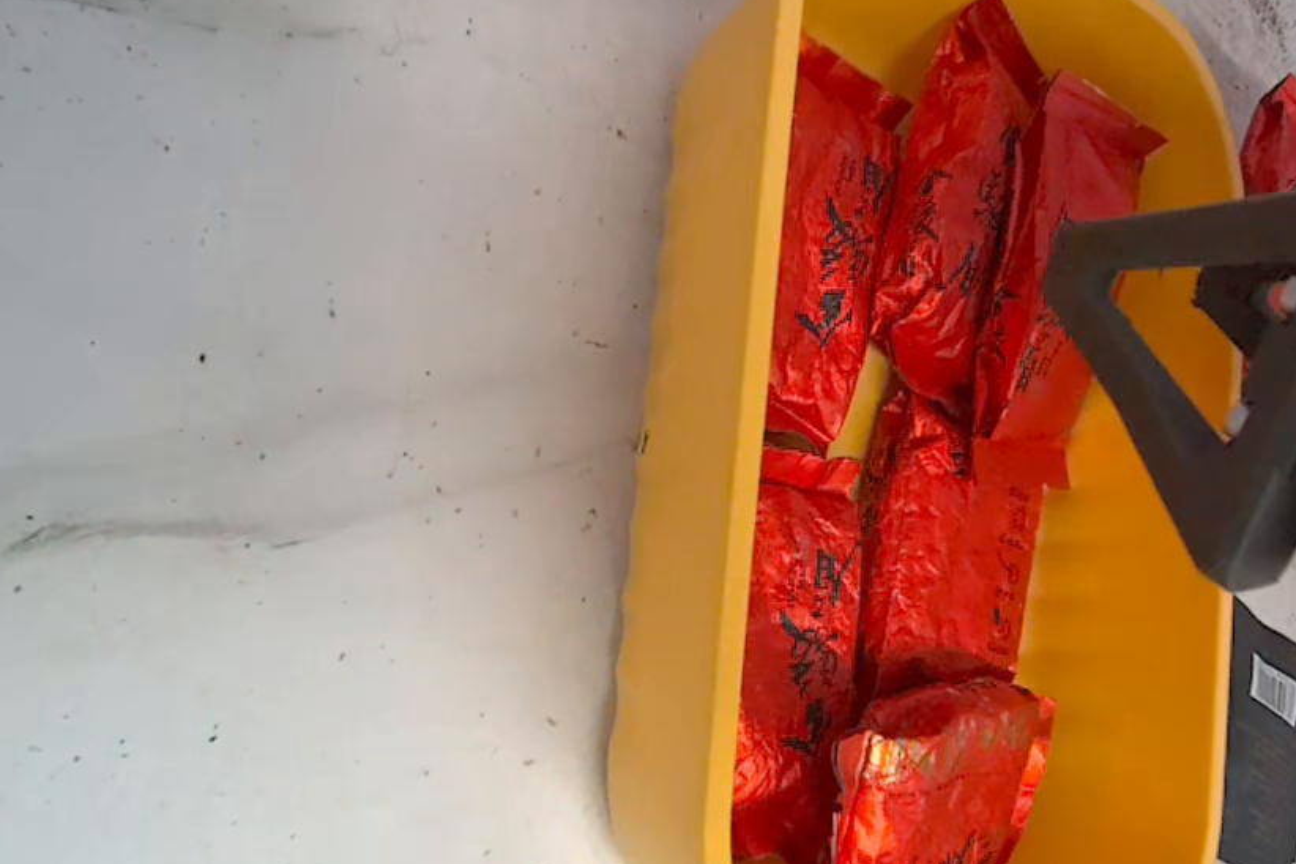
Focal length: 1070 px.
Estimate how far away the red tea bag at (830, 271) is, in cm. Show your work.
Actual size: about 9.2 cm
Edge pixels: (809, 442), (856, 68)
Size in the image = sqrt((856 - 809)^2 + (442 - 68)^2) = 377 px
Depth = focal length * actual size / size in the image = 1070 * 9.2 / 377 = 26.1 cm
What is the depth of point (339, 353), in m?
0.22
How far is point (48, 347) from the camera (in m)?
0.20
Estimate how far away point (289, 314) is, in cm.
21.9
